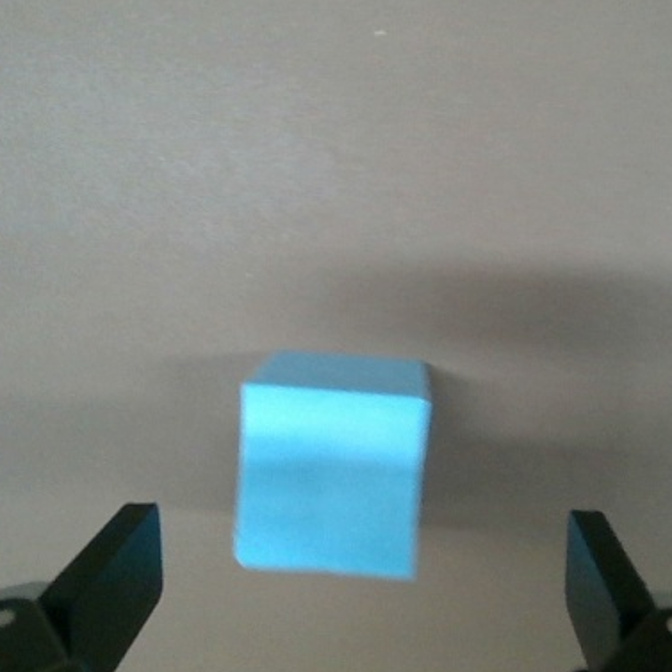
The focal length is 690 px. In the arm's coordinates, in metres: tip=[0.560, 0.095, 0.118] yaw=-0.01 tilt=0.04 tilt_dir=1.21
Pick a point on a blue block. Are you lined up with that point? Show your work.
Blue block: pixel (334, 425)
Spot straight below the gripper: (373, 480)
Error right in the image ≈ -0.012 m
Error up in the image ≈ 0.018 m
Image right, in the arm's axes = (cos(yaw), sin(yaw)) = (cos(-0.01), sin(-0.01)) = (1.000, -0.010)
Image up, in the arm's axes = (-sin(yaw), cos(yaw)) = (0.010, 1.000)
Move = error right × image right + error up × image up = -0.012 × (1.000, -0.010) + 0.018 × (0.010, 1.000) = (-0.012, 0.018) m
Goal = tip + move = (0.560, 0.095) + (-0.012, 0.018) = (0.548, 0.113) m
Distance to move = √((-0.012)² + 0.018²) = 0.022 m
Lined up (within 0.02 m)? 0.022 ≥ 0.02, so no
